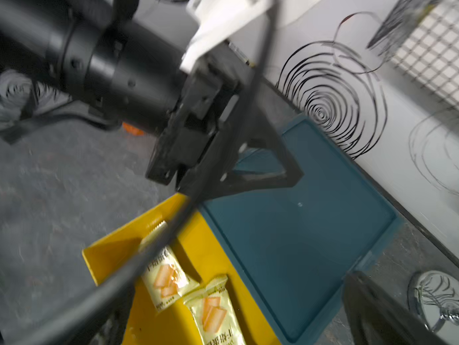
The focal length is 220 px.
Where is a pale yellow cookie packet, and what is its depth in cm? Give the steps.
Pixel: (208, 302)
Opposite edges: (198, 329), (235, 316)
Span in pixels = sqrt((235 - 198)^2 + (329 - 316)^2) = 39 px
Real span: about 4.1 cm
Distance = focal length * real span / span in pixels = 220 * 4.1 / 39 = 23.1 cm
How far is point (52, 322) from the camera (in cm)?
6.4
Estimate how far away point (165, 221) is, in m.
0.289
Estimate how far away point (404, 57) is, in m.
0.278
